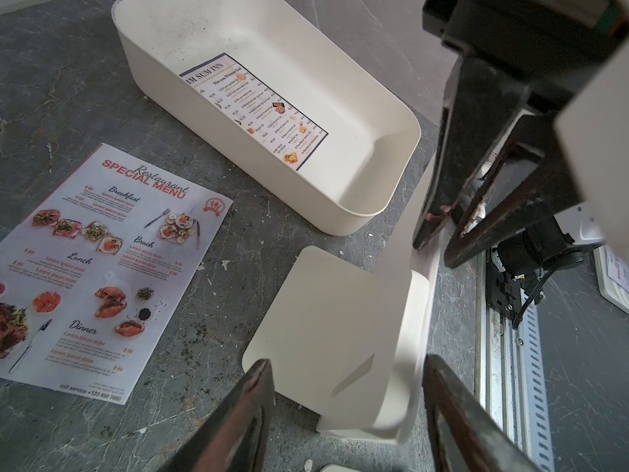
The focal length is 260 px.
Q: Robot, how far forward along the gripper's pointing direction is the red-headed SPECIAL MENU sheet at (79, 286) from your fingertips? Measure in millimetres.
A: 118mm in the pointing direction.
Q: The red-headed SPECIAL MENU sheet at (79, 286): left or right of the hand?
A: Pretty sure it's left.
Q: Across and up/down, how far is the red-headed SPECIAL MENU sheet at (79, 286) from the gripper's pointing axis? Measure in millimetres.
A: The gripper should go 230mm to the left and 58mm down.
